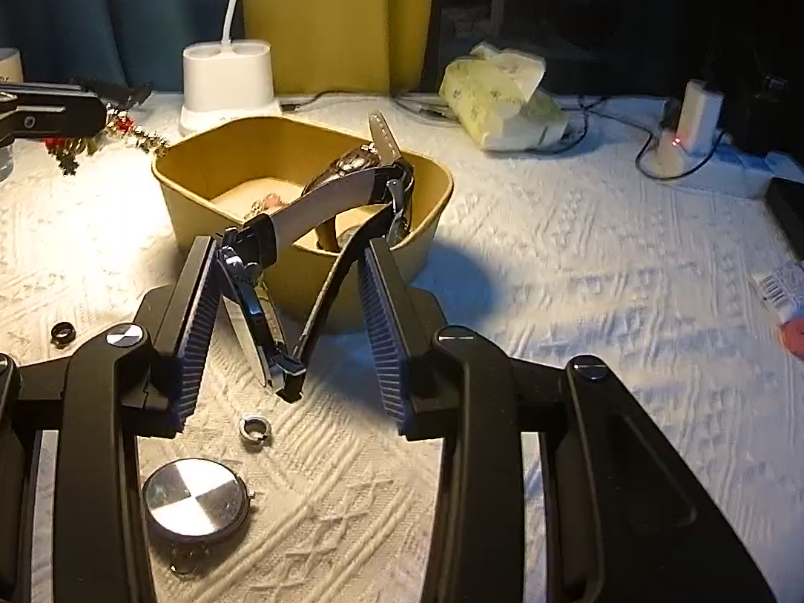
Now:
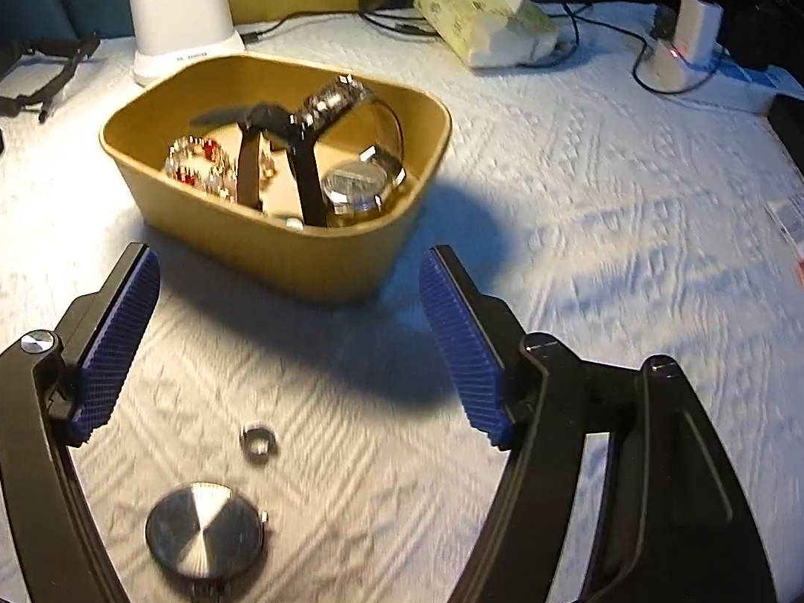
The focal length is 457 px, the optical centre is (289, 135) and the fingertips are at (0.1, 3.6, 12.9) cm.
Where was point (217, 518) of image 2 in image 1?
[208, 488]
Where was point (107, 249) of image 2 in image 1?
[141, 265]
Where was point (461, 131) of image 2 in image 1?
[467, 203]
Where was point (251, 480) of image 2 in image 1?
[244, 464]
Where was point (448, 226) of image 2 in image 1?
[445, 277]
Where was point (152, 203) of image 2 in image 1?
[189, 229]
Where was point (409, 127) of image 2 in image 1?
[417, 188]
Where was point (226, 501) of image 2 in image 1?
[219, 476]
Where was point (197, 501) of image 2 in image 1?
[193, 473]
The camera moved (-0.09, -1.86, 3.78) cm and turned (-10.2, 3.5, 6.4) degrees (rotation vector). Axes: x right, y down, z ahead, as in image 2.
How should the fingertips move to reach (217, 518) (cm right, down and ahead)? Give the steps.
Match in image 1: (208, 488)
Lens distortion: too large to triangulate
Depth ≈ 10.7 cm
Right of the camera ≈ -2.3 cm
Down from the camera ≈ 12.3 cm
Offset = (right, down, depth) - fingertips = (-2.3, 12.3, 10.7) - (0.1, 3.6, 12.9) = (-2.4, 8.7, -2.2) cm
Is that point where the fingertips would close? no
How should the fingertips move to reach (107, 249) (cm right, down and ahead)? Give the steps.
Match in image 1: (141, 265)
Lens distortion: significant, but it mostly cancels in the depth
With the camera's turn undone = (141, 265) rotated by (10.2, -3.5, -6.4) degrees = (126, 199)
Shift in y = 199 - 249 = -50 px
Pixels from centre = 199 - 135 = 64 px
Depth = (focal length × move down - pixels from centre × move ahead) / shift = (457 × (-1.86) - 64 × 3.78) / (-50) = (-850.02 - 241.92) / (-50) = -1091.94 / (-50) = 21.8 cm
Right of the camera ≈ -9.5 cm
Down from the camera ≈ 5.9 cm
Offset = (right, down, depth) - fingertips = (-9.5, 5.9, 21.8) - (0.1, 3.6, 12.9) = (-9.6, 2.3, 8.9) cm
Is that point where the fingertips would close? no
